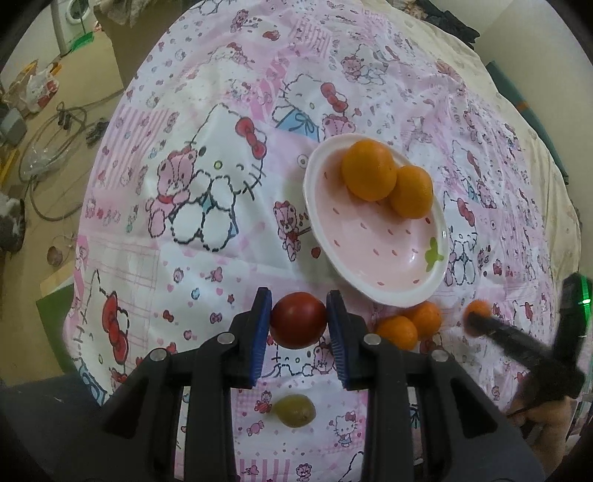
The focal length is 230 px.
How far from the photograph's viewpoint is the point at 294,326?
0.353ft

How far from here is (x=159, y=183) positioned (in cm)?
16.4

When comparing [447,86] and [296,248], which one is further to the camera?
[447,86]

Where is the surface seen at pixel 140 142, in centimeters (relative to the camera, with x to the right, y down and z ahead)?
(-17.0, -10.3, 18.9)

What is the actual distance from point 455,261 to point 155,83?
0.456 metres

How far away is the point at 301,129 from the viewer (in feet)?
0.764

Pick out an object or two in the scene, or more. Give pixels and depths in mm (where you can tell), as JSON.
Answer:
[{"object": "pink plate", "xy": [400, 267], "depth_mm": 233}, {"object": "washing machine", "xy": [72, 22]}, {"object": "red tomato", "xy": [298, 324], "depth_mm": 108}, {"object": "Hello Kitty cloth", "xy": [208, 178], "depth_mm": 172}, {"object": "green fruit", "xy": [295, 410], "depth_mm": 135}]

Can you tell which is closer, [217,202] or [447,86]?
[217,202]

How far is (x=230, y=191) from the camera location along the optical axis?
177mm

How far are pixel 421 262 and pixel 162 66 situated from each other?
40.6 cm

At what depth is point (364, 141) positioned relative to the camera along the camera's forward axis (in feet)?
0.685

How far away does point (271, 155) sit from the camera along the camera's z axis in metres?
0.209

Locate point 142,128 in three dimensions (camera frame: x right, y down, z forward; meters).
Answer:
(-0.175, -0.124, 0.193)

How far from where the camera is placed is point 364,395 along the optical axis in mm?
174

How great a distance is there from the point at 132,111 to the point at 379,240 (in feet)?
1.058

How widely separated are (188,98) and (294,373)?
0.289 metres

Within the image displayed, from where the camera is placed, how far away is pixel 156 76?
0.627 ft

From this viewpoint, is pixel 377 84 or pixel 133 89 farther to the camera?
pixel 377 84
